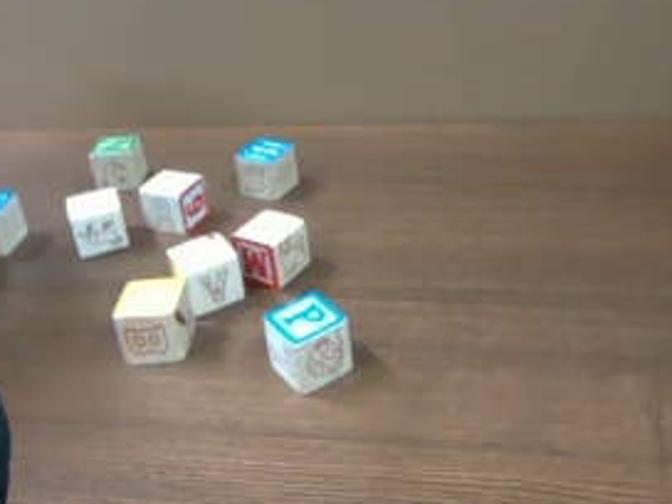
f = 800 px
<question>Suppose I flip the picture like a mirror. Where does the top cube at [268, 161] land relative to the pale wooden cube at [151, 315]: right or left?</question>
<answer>Left</answer>
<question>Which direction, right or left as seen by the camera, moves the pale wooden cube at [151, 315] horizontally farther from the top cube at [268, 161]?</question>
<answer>Left</answer>
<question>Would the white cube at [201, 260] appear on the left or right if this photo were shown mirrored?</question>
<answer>Right</answer>
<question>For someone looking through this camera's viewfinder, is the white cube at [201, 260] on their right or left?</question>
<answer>Left</answer>
